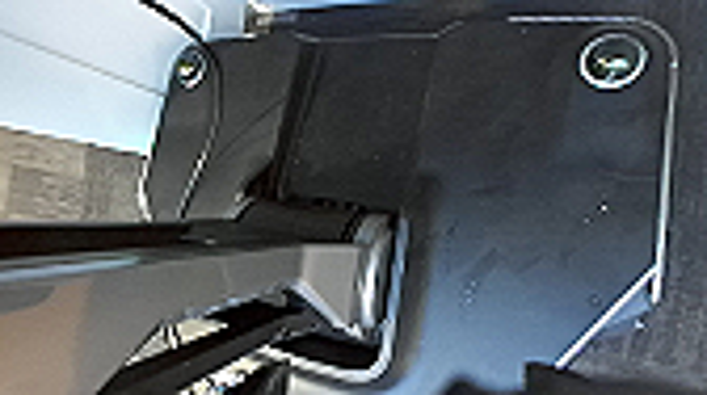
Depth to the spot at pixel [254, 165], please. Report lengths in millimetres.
about 507 millimetres
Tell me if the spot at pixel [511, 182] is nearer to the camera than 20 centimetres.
no
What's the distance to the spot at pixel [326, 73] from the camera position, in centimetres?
about 54.3 centimetres
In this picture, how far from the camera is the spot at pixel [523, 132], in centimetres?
about 39.3 centimetres
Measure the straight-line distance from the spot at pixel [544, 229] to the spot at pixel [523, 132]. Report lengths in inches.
about 4.1 inches
